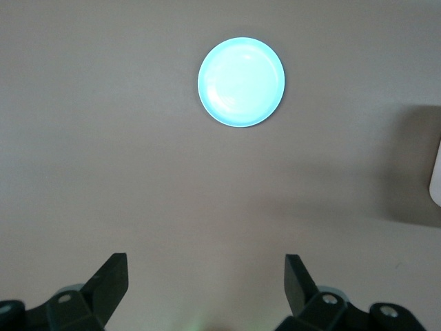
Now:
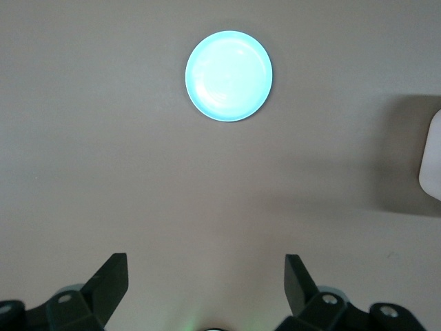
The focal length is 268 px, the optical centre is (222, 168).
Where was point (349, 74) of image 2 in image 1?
[360, 83]
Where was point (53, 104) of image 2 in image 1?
[66, 104]
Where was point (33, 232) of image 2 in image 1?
[41, 230]
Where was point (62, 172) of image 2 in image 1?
[72, 172]
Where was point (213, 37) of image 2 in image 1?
[226, 43]
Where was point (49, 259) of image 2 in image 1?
[55, 258]
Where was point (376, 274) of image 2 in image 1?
[383, 284]
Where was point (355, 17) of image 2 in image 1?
[368, 27]
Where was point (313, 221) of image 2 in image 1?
[321, 229]
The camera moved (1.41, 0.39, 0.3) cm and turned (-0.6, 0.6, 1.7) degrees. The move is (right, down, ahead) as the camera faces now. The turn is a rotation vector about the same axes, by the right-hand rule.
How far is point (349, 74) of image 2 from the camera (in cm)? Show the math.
Match in image 1: (360, 83)
Lens distortion: small
Without the rotation = (360, 83) rotated by (0.6, -0.6, -1.7) degrees = (354, 76)
Shift in x = 354 − 349 = 5 px, too small to triangulate
Estimated depth ≈ 55.7 cm
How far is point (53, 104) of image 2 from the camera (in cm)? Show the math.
Match in image 1: (66, 104)
Lens distortion: small
Without the rotation = (66, 104) rotated by (0.6, -0.6, -1.7) degrees = (60, 105)
Shift in x = 60 − 53 = 7 px, too small to triangulate
Estimated depth ≈ 63.6 cm
